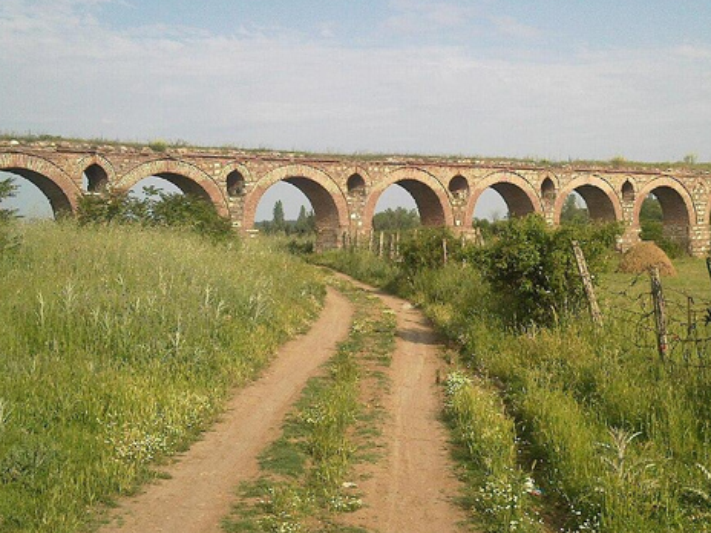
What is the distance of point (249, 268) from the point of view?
42.1 feet

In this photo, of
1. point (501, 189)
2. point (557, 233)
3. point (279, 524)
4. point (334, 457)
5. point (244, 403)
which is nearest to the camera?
point (279, 524)

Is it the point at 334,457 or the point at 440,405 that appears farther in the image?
the point at 440,405

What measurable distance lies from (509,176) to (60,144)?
50.9 ft

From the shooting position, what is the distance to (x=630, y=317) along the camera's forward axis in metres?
8.60

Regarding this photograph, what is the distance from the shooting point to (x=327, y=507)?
4687 millimetres

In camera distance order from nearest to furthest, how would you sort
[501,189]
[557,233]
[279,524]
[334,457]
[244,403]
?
[279,524], [334,457], [244,403], [557,233], [501,189]

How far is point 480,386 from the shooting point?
24.5 ft

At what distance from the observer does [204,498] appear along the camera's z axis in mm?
4768

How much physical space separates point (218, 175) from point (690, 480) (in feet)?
65.4

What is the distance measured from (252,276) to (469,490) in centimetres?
759

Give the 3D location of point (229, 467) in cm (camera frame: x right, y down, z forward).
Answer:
(-91, 147, 531)

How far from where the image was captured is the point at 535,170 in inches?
1053

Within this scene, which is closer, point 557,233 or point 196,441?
point 196,441

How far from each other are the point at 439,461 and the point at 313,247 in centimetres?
2091

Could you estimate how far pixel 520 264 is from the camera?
943cm

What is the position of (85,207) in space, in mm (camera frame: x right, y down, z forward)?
(-5809, -1298, 15660)

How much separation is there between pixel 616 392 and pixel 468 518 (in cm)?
212

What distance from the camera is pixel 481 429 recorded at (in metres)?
5.87

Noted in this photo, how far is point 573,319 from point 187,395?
15.3 ft

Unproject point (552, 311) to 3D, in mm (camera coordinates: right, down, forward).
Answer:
(2567, 590, 8951)

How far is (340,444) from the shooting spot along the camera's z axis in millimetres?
5721
